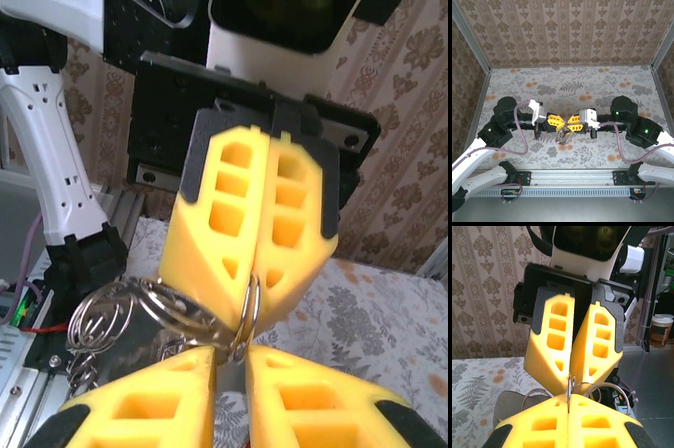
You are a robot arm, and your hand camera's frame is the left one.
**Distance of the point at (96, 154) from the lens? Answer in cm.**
72.4 cm

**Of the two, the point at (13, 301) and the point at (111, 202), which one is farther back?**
the point at (111, 202)

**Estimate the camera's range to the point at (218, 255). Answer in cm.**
9.8 cm

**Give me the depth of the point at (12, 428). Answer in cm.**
38.9 cm

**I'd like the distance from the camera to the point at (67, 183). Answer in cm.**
41.8 cm

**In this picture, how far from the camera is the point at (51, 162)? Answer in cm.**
40.0 cm

